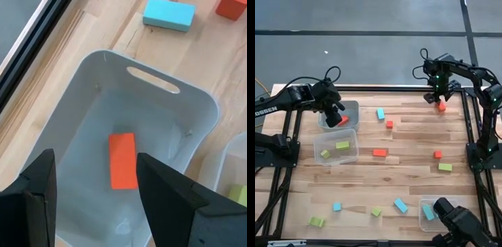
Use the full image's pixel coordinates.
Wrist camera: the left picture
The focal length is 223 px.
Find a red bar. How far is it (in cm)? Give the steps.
Location: (123, 160)
Endpoints: (121, 133), (123, 188)
Span in the image = √((123 - 121)² + (188 - 133)²) = 55 px
Actual span ≈ 6.1 cm
Depth = focal length · actual span / span in the image = 223 · 6.1 / 55 = 24.7 cm
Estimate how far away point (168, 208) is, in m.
0.073
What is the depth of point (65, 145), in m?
0.284
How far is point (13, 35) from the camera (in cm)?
138.4
